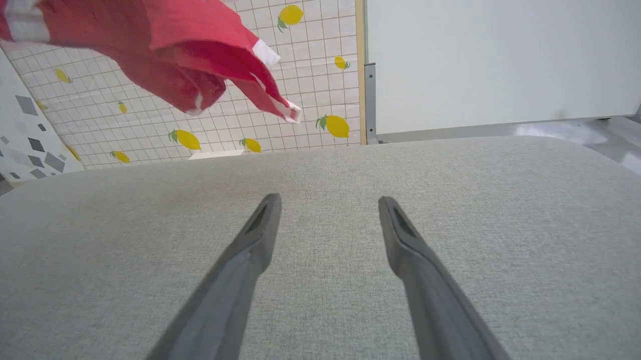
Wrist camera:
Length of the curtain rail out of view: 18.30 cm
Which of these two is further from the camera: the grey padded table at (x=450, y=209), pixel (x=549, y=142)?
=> Pixel (x=549, y=142).
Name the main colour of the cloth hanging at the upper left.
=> Red
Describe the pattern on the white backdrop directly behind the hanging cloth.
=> Yellow lemons on a grid
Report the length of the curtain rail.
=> 18.30 cm
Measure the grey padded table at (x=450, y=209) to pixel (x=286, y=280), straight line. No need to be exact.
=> 0.17 m.
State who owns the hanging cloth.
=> The photo can't show who owns it.
